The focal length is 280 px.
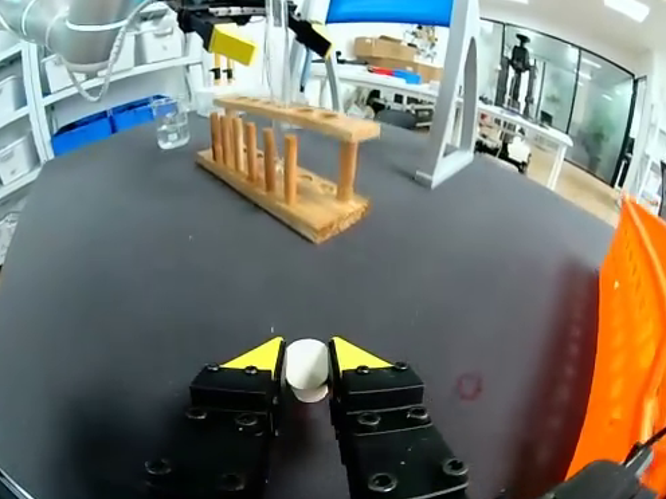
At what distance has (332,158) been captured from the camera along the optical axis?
1.208ft

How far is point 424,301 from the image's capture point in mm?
182

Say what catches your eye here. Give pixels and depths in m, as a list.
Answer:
- stopper (306, 368): 0.101 m

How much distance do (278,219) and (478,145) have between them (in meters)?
3.33

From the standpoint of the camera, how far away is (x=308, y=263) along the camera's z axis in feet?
0.67

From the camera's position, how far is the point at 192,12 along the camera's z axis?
0.16 m

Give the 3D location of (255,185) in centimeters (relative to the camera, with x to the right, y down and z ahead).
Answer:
(-7.5, -6.2, 26.4)

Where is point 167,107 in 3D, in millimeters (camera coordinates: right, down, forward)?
(-262, -227, 355)

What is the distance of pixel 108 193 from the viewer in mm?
276

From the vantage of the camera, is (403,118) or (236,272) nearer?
(236,272)

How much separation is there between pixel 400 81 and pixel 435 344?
219.2cm

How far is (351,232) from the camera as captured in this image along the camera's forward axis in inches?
9.36

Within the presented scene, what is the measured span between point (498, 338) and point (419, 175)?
0.718 ft

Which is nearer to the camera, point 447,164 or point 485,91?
point 447,164

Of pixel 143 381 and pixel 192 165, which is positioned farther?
pixel 192 165

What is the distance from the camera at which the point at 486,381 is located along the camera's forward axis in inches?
5.27

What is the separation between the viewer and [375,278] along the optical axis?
0.20 meters

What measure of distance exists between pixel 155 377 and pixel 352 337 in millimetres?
116
